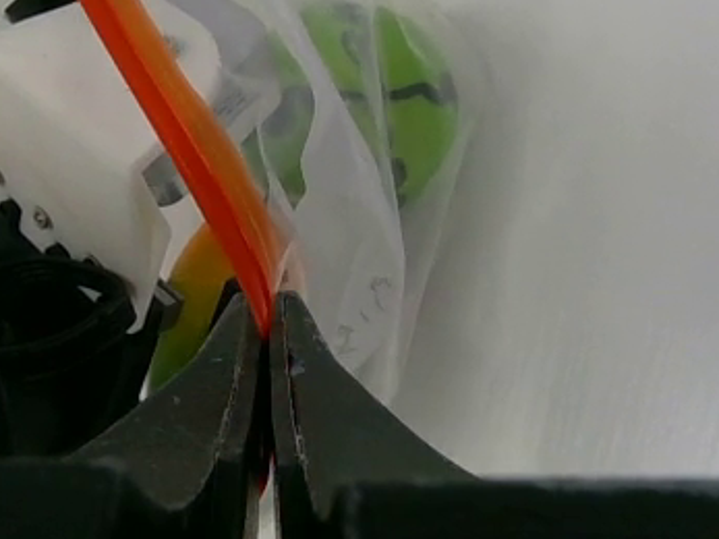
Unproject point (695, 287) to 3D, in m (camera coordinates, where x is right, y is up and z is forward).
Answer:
(0.121, -0.006, 0.306)

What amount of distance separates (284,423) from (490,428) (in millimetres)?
240

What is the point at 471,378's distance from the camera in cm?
32.3

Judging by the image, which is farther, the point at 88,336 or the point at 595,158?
the point at 595,158

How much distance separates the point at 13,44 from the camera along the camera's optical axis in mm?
155

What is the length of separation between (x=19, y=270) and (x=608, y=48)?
0.247m

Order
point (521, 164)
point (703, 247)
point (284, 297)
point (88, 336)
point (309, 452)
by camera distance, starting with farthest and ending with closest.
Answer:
point (521, 164)
point (703, 247)
point (88, 336)
point (284, 297)
point (309, 452)

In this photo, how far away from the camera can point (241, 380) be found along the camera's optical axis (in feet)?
0.330

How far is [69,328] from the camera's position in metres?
0.176

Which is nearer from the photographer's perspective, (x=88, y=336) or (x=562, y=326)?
(x=88, y=336)

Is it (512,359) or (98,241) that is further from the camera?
(512,359)

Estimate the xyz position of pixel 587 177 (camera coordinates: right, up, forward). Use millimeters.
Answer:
(88, 36, 322)

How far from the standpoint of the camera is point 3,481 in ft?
0.109

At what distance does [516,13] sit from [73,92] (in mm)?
234

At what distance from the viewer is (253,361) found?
10.9 centimetres

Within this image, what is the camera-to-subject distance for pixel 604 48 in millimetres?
327

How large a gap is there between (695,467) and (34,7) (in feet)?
0.856

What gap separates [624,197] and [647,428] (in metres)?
0.084

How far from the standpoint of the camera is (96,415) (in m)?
0.184

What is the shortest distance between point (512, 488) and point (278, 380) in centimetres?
6.9

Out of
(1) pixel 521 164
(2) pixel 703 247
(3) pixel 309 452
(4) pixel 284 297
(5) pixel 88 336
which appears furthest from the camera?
(1) pixel 521 164

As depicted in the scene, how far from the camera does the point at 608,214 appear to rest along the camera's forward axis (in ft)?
1.042

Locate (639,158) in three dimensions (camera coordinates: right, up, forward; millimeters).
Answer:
(106, 43, 317)
